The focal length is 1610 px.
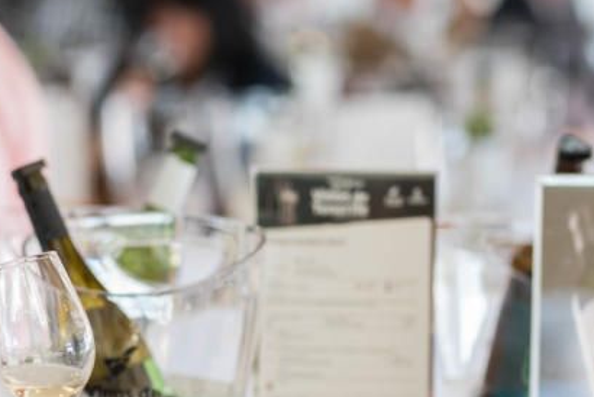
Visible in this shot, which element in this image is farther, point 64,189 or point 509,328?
point 64,189

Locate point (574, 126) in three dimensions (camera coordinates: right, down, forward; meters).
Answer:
(0.98, -0.25, 5.70)

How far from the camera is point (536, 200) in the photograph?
1710 millimetres

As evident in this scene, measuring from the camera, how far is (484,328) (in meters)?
1.85

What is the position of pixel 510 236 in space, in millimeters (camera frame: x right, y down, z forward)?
(246, 44, 1852)

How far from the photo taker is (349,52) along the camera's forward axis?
6336 millimetres

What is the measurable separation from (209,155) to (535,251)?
3237 millimetres

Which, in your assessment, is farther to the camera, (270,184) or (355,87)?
(355,87)

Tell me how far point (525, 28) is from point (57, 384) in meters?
7.34

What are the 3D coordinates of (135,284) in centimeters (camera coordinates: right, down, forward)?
(-18, 10, 180)

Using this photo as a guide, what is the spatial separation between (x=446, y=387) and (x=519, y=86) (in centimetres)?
282

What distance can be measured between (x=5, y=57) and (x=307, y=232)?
134 centimetres

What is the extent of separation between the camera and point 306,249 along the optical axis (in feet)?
5.88

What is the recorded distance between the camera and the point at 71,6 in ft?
25.4

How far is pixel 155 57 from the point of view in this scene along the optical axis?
566 cm

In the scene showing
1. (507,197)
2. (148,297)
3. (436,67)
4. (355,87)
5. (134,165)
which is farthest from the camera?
(436,67)

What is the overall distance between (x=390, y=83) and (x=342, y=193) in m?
4.56

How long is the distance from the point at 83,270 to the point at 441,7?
25.9 feet

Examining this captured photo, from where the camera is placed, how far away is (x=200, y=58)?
5508 mm

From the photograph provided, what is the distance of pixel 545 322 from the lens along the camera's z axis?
1736 mm

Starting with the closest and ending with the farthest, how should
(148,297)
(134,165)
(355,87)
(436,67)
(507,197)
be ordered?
(148,297)
(507,197)
(134,165)
(355,87)
(436,67)

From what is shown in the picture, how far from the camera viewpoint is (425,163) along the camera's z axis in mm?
4158

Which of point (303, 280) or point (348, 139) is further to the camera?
point (348, 139)
